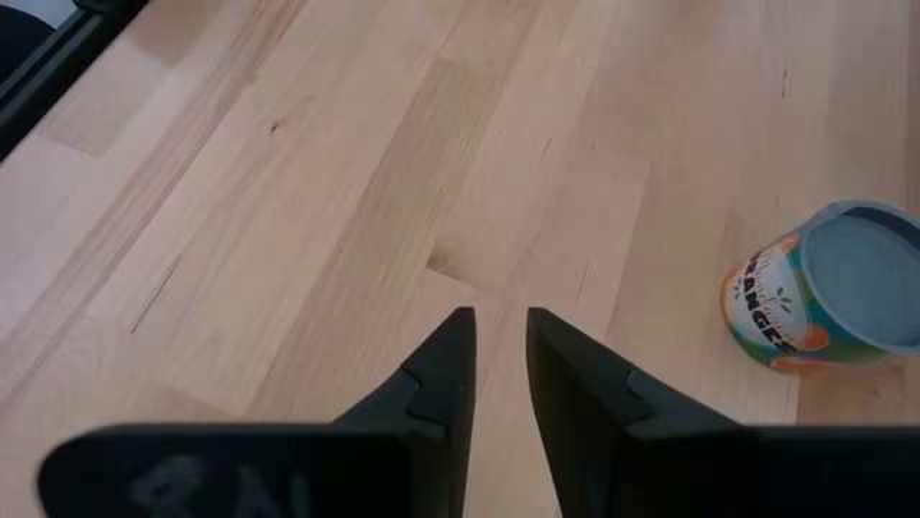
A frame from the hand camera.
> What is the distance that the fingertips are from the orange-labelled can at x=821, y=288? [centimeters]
15.5 centimeters
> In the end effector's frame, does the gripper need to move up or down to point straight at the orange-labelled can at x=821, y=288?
down
